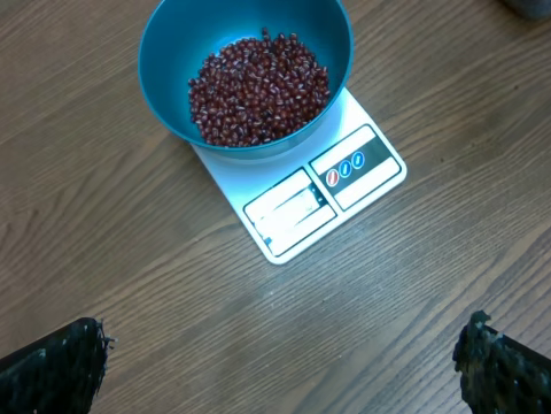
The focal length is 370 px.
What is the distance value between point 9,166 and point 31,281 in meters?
0.13

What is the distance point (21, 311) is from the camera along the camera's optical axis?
1.202 ft

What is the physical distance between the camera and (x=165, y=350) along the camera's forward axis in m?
0.34

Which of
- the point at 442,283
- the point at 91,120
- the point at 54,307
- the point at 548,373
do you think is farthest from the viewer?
the point at 91,120

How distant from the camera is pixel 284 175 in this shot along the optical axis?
34.5 centimetres

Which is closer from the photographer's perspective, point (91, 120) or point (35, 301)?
point (35, 301)

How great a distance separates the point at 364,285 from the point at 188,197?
18.9 cm

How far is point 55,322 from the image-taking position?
0.36 meters

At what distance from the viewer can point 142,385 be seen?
1.100ft

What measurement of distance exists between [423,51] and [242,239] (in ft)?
0.88

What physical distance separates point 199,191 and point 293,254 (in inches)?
4.56

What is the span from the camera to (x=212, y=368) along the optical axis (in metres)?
0.33

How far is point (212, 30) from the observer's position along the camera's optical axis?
0.35 metres

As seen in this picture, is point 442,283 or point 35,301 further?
point 35,301

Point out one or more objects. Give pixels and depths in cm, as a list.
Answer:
- scale (313,200): 33.9 cm

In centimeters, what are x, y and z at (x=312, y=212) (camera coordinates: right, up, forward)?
(3.4, -0.5, 33.8)

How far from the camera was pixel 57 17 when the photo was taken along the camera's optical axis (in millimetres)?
452

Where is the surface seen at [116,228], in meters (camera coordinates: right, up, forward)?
(-0.158, -0.021, 0.375)
